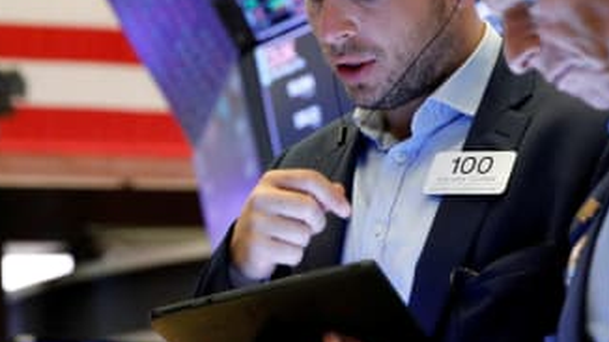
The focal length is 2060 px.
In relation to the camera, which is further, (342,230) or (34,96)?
(34,96)

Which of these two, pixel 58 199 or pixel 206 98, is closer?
pixel 206 98

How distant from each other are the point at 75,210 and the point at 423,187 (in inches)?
228

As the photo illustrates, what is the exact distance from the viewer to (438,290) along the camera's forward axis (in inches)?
97.2

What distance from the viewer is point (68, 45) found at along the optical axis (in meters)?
10.7

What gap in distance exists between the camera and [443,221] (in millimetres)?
2501

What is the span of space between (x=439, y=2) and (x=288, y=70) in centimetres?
242

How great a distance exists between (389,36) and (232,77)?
109 inches

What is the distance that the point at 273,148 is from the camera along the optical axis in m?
5.16

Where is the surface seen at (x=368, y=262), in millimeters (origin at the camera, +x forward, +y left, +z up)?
(2137, -67, -95)

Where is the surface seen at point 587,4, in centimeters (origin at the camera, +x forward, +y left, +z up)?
(195, -27, 16)

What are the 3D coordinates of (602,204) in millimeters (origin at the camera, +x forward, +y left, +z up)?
(2136, -309, -35)

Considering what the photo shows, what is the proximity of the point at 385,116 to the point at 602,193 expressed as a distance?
59 centimetres

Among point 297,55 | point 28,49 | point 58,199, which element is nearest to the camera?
point 297,55

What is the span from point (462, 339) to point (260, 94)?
9.10ft

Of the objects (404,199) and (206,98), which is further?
(206,98)

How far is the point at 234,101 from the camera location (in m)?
5.38

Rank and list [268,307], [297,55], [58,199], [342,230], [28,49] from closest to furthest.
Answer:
[268,307] < [342,230] < [297,55] < [58,199] < [28,49]

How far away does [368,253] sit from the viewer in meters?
2.62

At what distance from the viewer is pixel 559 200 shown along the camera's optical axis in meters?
2.42

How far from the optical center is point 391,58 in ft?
8.56

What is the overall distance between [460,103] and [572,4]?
0.64 m

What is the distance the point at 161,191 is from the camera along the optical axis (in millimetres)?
8636
